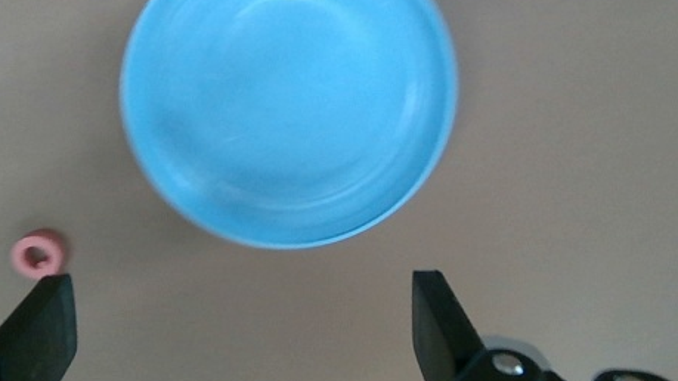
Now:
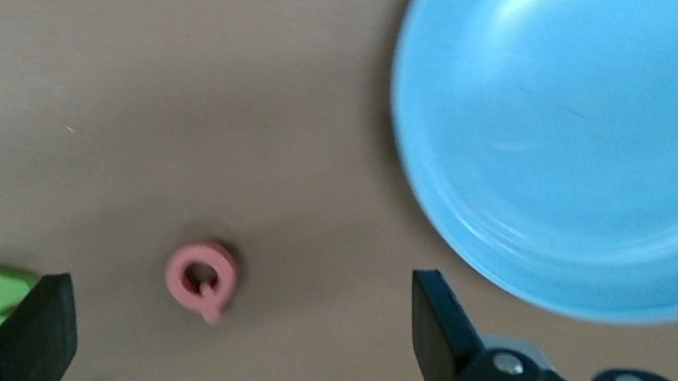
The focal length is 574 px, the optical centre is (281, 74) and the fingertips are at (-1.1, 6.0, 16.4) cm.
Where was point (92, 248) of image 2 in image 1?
out of view
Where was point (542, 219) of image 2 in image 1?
[266, 186]
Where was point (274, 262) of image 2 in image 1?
[88, 238]
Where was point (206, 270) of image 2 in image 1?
[40, 252]
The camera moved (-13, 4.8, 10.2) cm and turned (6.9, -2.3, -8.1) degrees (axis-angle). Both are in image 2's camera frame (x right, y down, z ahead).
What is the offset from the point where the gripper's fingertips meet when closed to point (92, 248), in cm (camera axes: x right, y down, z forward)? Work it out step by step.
In image 1: out of view, so can't triangulate
Estimated depth: about 28.1 cm
Right of the camera = (x - centre x) * depth / focal length = (92 - 281) * 28.1 / 574 = -9.3 cm
Down from the camera = (y - centre y) * depth / focal length = (248 - 74) * 28.1 / 574 = 8.5 cm
From the fingertips = (right, down, depth) - fingertips = (-9.3, 8.5, 28.1) - (-1.1, 6.0, 16.4) = (-8.2, 2.5, 11.7) cm
Would the fingertips close on that exact spot? no
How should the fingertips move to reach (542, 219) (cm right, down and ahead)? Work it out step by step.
In image 1: (266, 186)
Lens distortion: small
Corrected for the turn = (266, 186) rotated by (-6.9, 2.3, 8.1) degrees = (268, 258)
Parallax in x = 268 - 542 = -274 px
Pixels from centre = 268 - 281 = -13 px
Depth = (focal length * move right - pixels from centre * move ahead) / parallax = (574 * (-13) - (-13) * 10.2) / (-274) = (-7462 - (-132.6)) / (-274) = -7329.4 / (-274) = 26.7 cm
Right of the camera = (x - centre x) * depth / focal length = (542 - 281) * 26.7 / 574 = 12.1 cm
Down from the camera = (y - centre y) * depth / focal length = (219 - 74) * 26.7 / 574 = 6.7 cm
From the fingertips = (right, down, depth) - fingertips = (12.1, 6.7, 26.7) - (-1.1, 6.0, 16.4) = (13.2, 0.7, 10.3) cm
Would the fingertips close on that exact spot? no
